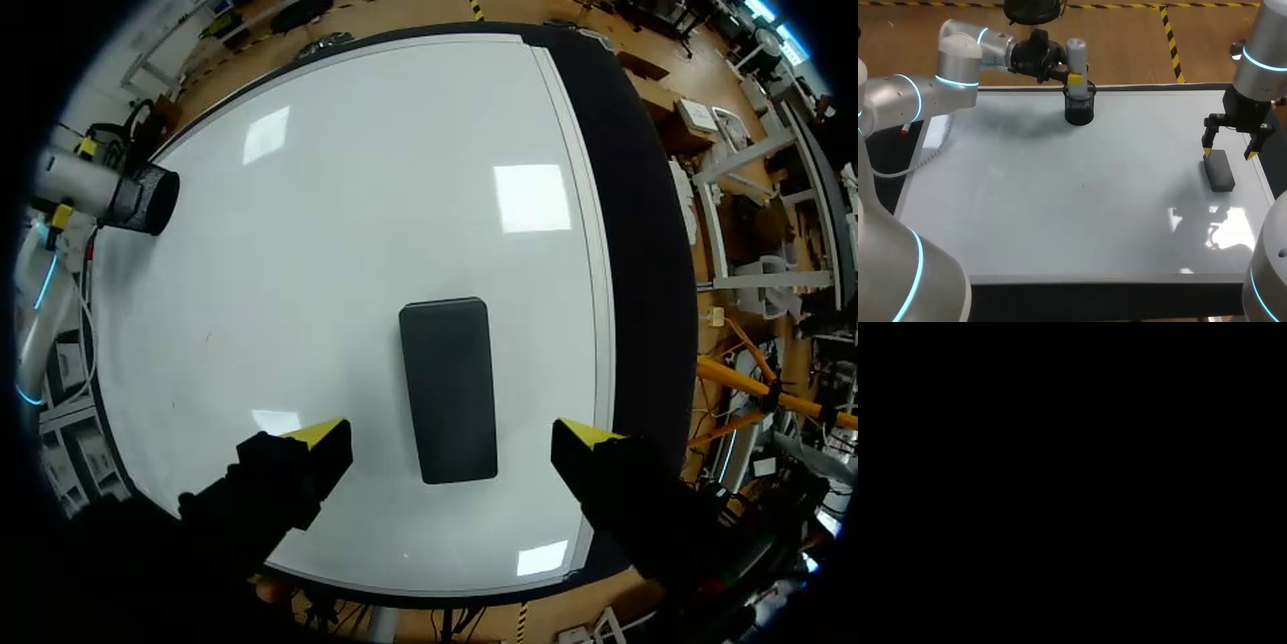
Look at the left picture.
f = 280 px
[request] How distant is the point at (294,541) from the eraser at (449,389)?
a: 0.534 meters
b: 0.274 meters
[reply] b: 0.274 meters
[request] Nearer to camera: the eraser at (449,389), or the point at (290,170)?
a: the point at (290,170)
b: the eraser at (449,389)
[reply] b: the eraser at (449,389)
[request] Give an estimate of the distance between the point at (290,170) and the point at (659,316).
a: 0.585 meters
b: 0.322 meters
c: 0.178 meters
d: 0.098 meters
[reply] b: 0.322 meters
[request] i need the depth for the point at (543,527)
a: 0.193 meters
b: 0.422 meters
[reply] a: 0.193 meters
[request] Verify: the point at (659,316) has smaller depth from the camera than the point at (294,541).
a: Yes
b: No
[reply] a: Yes
